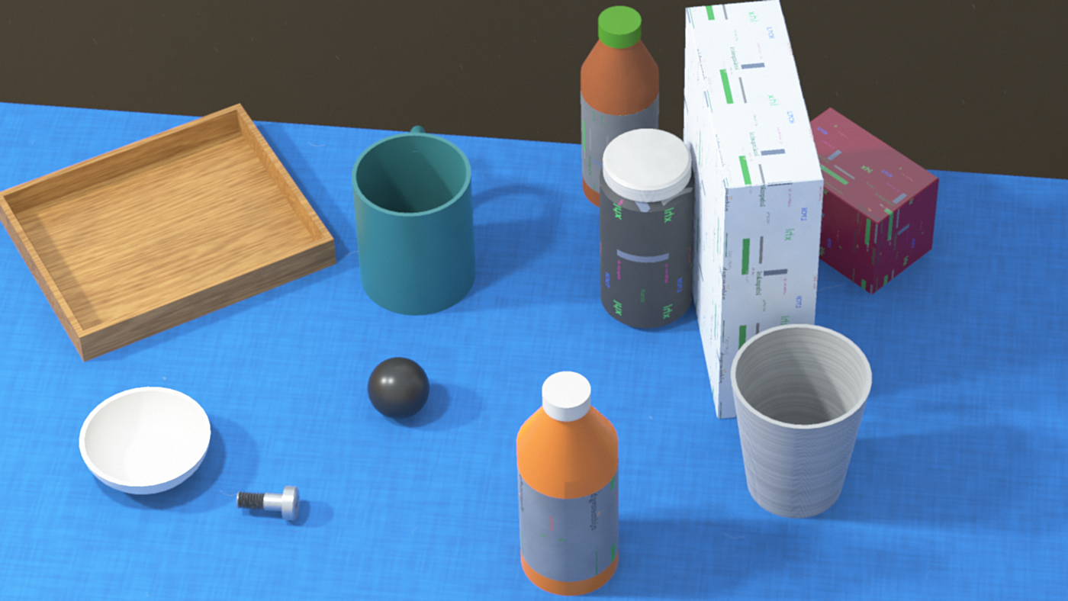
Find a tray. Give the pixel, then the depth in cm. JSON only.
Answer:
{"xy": [164, 231], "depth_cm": 228.7}

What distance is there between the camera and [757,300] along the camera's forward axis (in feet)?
6.800

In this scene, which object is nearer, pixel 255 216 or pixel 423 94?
pixel 255 216

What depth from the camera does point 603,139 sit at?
2.246 metres

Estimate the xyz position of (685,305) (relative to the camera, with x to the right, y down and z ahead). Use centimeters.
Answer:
(10.7, 0.3, 221.2)

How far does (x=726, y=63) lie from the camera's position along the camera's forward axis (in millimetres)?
2072

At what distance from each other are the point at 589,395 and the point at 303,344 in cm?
32.8

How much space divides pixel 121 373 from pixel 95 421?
0.228 ft

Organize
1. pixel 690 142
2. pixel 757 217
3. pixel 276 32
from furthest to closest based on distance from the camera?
pixel 276 32 > pixel 690 142 > pixel 757 217

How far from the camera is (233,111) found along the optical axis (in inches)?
92.19

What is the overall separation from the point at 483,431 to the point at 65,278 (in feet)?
1.103

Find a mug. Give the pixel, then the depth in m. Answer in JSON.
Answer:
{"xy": [414, 244], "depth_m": 2.176}

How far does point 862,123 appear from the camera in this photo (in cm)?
277.3

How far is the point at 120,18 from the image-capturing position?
279.4cm

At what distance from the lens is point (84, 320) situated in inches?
87.71

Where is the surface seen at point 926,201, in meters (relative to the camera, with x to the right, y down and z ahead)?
(0.277, -0.070, 2.215)

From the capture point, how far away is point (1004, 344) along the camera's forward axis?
7.211 ft

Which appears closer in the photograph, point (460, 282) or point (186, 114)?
point (460, 282)

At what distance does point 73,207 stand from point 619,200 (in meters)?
0.435
